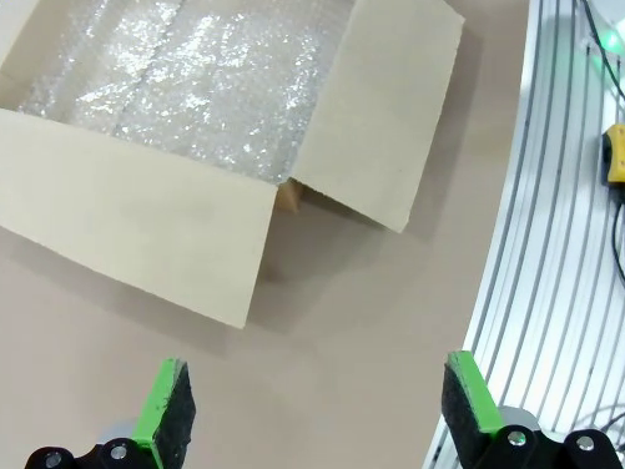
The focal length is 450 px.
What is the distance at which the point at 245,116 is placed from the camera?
440mm

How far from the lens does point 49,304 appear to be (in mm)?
437

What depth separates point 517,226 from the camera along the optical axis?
1.830 ft

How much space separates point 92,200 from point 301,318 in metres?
0.21

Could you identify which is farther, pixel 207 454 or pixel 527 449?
pixel 207 454

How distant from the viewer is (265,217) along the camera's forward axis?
0.971 feet

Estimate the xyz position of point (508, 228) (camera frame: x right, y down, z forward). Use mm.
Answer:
(257, -8, 558)

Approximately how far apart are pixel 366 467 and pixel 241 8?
499mm

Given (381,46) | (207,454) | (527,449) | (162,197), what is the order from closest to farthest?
(527,449) → (162,197) → (381,46) → (207,454)

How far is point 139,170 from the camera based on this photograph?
1.089 ft

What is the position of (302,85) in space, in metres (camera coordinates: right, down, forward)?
(-0.010, -0.150, 0.439)

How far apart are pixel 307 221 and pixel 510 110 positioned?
24.2cm

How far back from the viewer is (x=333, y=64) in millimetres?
337

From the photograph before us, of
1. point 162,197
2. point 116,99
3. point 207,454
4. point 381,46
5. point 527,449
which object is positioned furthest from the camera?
point 116,99

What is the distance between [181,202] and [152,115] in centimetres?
18.3

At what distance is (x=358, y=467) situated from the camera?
388 millimetres

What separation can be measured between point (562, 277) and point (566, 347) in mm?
94

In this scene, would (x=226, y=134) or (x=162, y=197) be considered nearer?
(x=162, y=197)

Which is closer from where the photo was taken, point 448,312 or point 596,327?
point 448,312

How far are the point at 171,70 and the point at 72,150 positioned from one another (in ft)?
0.52

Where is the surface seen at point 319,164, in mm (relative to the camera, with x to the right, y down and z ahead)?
(6, -52, 334)

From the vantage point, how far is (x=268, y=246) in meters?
0.43

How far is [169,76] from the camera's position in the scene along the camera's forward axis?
0.46 meters
